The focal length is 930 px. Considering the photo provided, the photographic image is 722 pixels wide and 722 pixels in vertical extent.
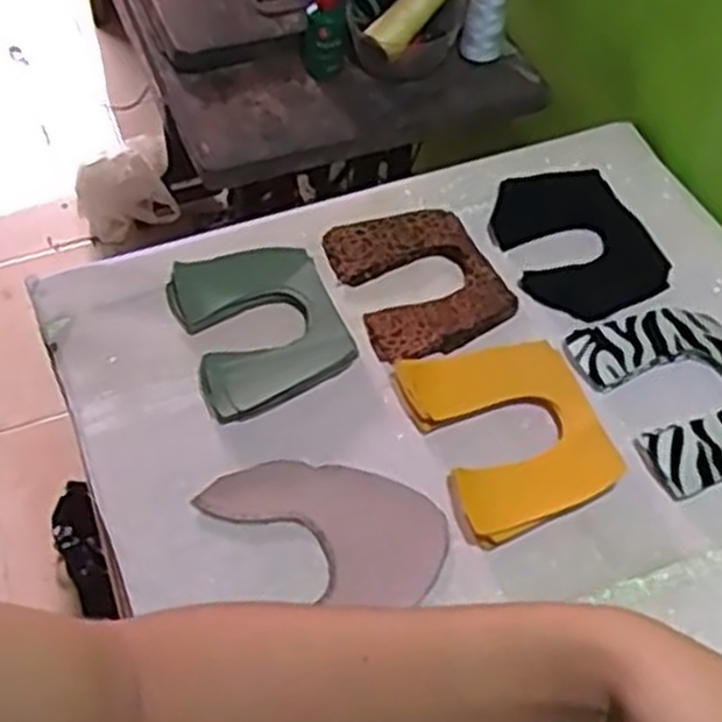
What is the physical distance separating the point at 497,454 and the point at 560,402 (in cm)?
6.9

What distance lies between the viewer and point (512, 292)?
83.7 cm

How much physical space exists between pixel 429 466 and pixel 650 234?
0.323 meters

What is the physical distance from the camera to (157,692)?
1.170ft

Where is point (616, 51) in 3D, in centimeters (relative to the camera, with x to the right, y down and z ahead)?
(25.5, -31.2, 96.1)

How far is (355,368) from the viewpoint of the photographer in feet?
2.539

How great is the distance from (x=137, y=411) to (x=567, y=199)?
17.49 inches

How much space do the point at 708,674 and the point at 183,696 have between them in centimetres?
18.4

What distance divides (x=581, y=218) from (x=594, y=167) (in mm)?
59

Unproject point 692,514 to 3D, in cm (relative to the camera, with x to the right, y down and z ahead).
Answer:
(23.7, 11.0, 71.0)

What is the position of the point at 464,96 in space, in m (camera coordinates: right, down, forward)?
(0.113, -0.294, 1.039)

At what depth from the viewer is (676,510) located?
0.711 meters

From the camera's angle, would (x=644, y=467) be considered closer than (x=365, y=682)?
No

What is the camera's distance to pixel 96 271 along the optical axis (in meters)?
0.826

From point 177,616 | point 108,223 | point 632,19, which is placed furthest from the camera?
point 108,223

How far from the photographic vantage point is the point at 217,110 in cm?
99.7

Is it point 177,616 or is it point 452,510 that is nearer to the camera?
point 177,616

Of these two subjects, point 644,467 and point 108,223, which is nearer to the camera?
point 644,467

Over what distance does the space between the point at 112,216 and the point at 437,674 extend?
168.5 cm

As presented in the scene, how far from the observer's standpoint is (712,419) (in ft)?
2.447

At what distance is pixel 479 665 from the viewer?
338 millimetres

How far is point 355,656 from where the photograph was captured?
0.354 metres

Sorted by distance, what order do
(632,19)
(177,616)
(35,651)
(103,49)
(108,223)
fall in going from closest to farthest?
(35,651) → (177,616) → (632,19) → (108,223) → (103,49)
